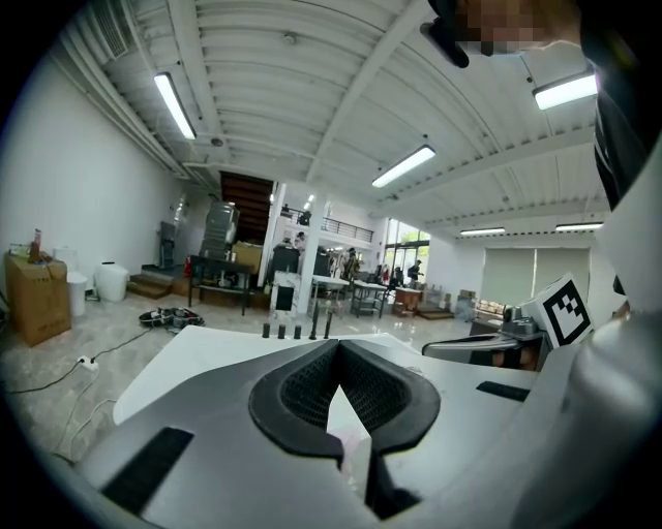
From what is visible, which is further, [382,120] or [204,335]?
[382,120]

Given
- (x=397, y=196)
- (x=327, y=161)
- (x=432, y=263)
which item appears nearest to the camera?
(x=327, y=161)

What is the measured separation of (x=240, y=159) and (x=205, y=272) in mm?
2318

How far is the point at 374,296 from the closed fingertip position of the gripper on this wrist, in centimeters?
394.3

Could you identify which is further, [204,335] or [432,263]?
[432,263]

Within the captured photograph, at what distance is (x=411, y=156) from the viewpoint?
1.629 m

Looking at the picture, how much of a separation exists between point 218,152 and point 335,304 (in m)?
3.887

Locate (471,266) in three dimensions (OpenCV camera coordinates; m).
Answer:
(4.758, 0.082, 4.528)

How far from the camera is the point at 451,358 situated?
0.128m

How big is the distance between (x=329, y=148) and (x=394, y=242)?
13.039 ft

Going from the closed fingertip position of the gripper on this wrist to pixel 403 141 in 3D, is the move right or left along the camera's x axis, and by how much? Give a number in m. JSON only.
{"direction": "right", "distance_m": 0.923}

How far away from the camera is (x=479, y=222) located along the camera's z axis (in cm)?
303.2

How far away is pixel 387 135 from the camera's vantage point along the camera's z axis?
170.6cm

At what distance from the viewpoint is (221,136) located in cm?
167.1

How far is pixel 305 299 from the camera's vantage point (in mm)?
3143

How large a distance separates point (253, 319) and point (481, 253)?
265.08 inches

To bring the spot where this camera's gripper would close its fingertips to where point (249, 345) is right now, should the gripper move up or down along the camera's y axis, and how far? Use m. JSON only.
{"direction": "down", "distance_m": 0.404}

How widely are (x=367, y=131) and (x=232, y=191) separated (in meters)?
3.265

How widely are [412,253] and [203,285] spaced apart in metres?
5.898

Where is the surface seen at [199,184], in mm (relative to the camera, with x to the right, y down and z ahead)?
(-3778, -2205, 3274)

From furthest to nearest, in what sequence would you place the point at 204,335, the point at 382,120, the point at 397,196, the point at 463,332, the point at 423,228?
the point at 423,228 > the point at 463,332 > the point at 397,196 > the point at 382,120 > the point at 204,335

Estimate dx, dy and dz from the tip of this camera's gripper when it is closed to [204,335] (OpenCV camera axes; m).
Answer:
(-0.751, 0.353, 0.584)

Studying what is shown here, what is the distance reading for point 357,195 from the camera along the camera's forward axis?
11.720ft

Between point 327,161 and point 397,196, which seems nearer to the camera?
point 327,161

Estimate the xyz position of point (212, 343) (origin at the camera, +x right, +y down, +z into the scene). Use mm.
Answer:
(-650, 424, 655)

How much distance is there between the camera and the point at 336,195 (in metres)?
3.384

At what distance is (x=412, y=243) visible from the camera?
5.279m
